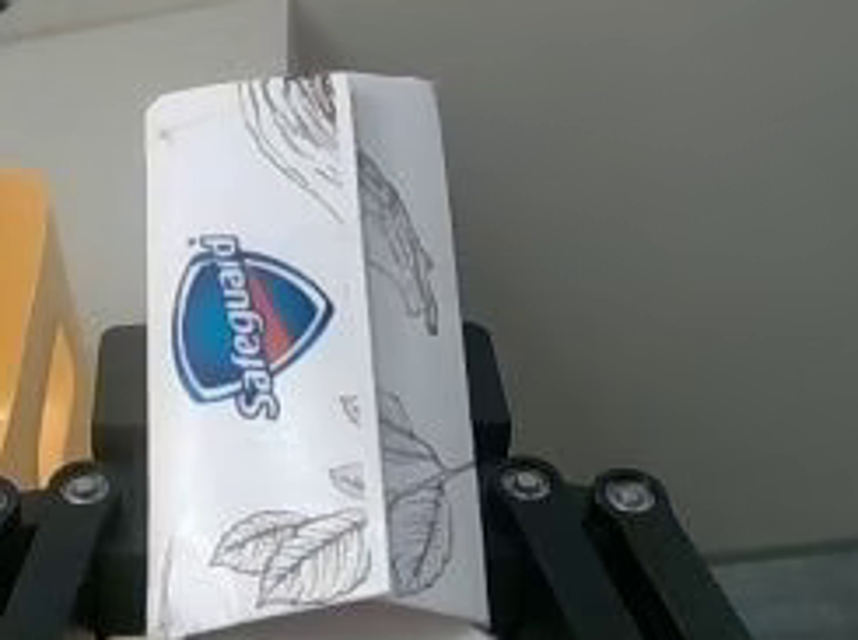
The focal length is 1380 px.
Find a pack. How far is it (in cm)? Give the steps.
Position in the image: (281, 400)
Opposite edges: (149, 363), (464, 348)
Size in pixels = √((464 − 149)² + (363 − 348)²) = 315 px
Actual size ≈ 3.5 cm
Depth = focal length × actual size / size in pixels = 1380 × 3.5 / 315 = 15.3 cm
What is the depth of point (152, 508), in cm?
14.7
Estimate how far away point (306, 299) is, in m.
0.149
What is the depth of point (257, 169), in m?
0.157
